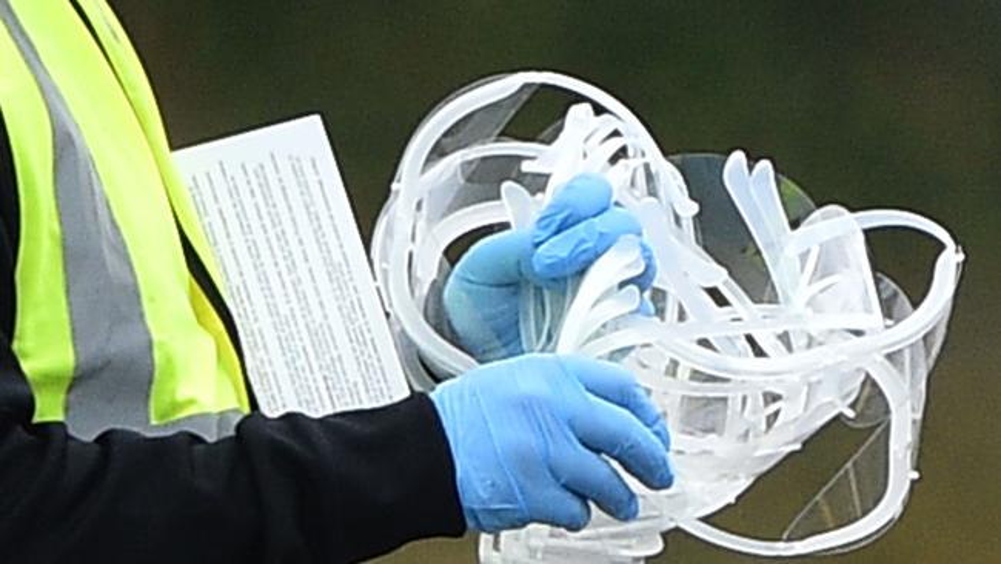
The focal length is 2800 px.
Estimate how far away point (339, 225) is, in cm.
212.4
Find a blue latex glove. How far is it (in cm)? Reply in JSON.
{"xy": [549, 441], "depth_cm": 180.3}
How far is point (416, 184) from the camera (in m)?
2.070
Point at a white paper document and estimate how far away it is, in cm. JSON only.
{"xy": [294, 270], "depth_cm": 211.3}
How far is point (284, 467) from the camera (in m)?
1.751
